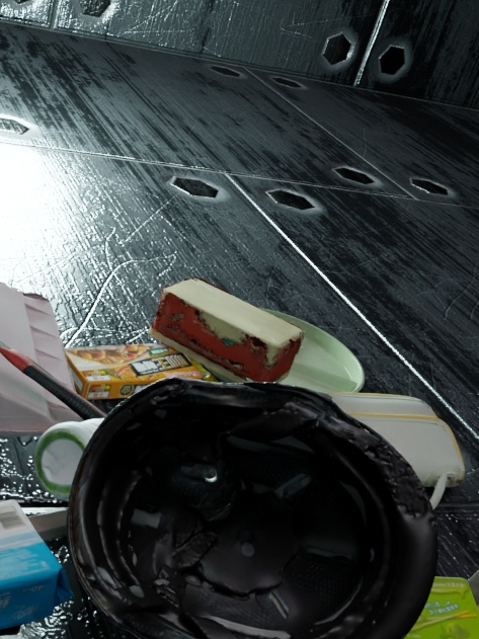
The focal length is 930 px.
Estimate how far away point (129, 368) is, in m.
1.062
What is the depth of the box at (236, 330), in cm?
111.0
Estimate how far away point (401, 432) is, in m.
0.993
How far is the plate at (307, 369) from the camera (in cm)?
119.3
